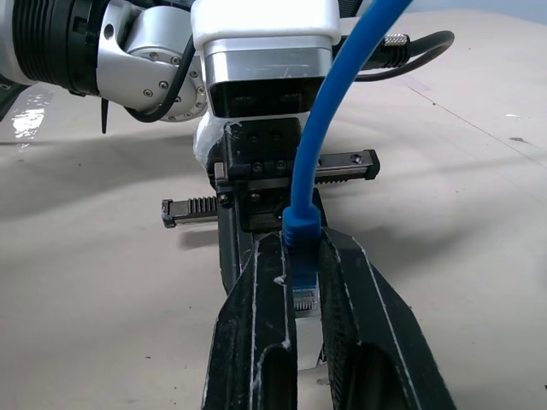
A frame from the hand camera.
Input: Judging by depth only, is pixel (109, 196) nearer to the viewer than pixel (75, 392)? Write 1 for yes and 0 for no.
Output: 0
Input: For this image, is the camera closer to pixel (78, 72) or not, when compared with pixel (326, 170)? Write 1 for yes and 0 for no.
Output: 0
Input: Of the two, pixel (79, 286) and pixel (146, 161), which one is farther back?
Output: Pixel (146, 161)
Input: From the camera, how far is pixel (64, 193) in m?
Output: 0.218 metres
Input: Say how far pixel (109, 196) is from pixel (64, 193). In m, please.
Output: 0.032 metres
